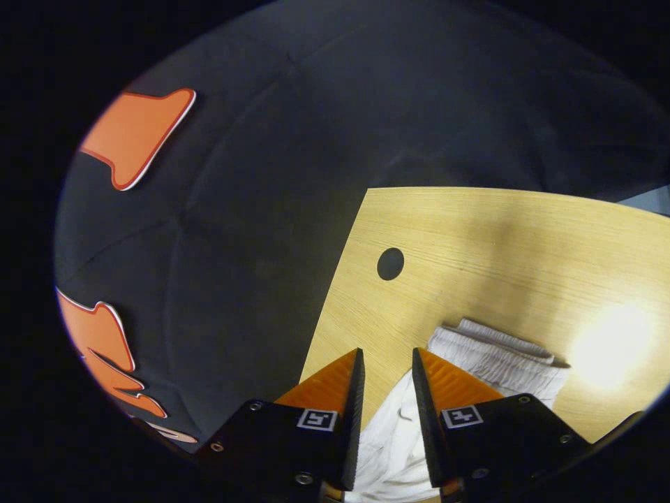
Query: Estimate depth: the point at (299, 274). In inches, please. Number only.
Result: 14.5
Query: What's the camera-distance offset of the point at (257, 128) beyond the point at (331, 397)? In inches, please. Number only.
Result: 5.8
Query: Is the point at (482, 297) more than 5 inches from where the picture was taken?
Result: yes
